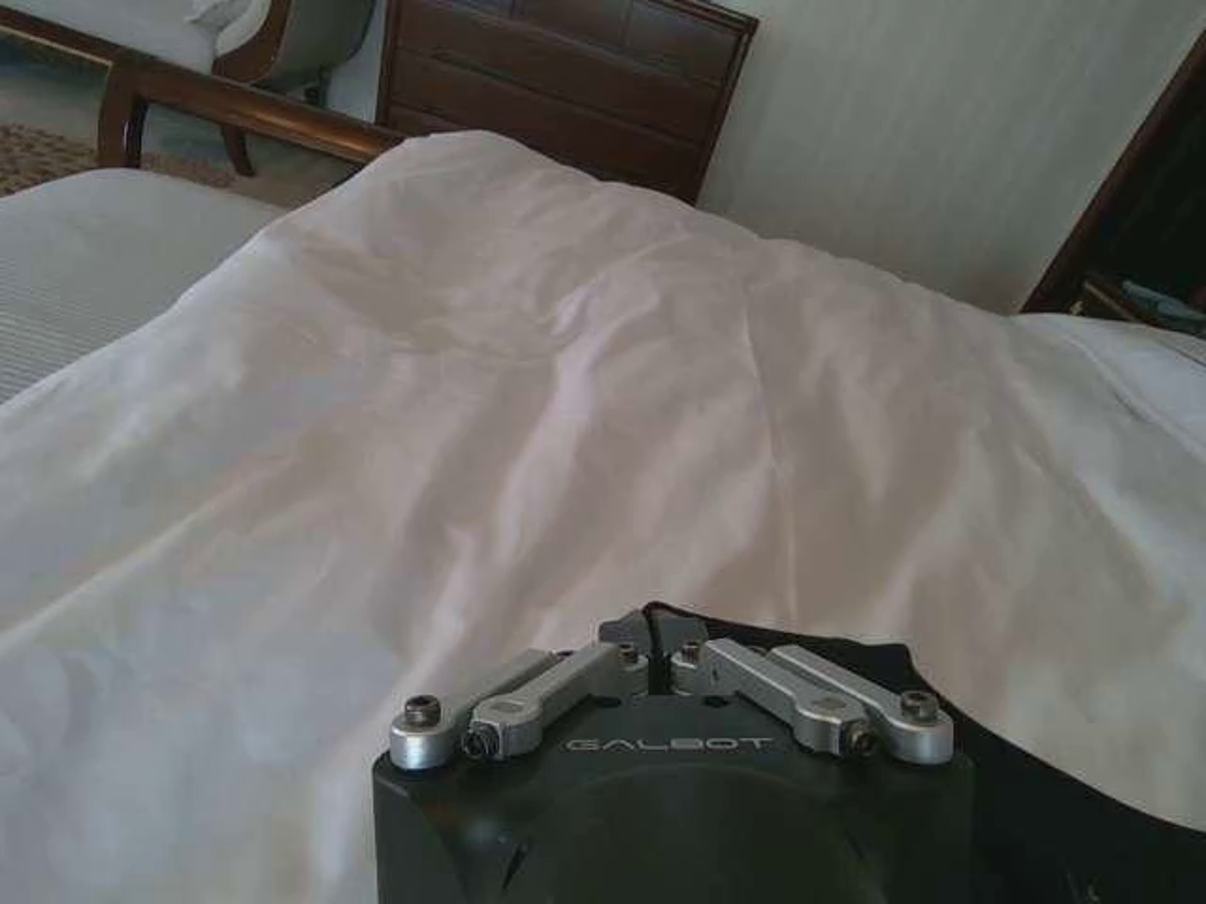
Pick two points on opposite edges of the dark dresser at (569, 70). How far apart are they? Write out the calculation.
Actual span ~ 111.9 cm
Opposite edges: (386, 27), (725, 108)
Span in pixels = sqrt((725 - 386)**2 + (108 - 27)**2) = 349 px
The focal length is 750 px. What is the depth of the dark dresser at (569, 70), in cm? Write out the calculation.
Distance = focal length * actual span / span in pixels = 750 * 111.9 / 349 = 240.5 cm
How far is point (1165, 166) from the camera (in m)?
2.670
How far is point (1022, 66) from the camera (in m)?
2.705
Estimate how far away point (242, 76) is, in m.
2.239
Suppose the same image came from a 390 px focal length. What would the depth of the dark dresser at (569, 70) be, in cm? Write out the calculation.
Distance = focal length * actual span / span in pixels = 390 * 111.9 / 349 = 125.0 cm
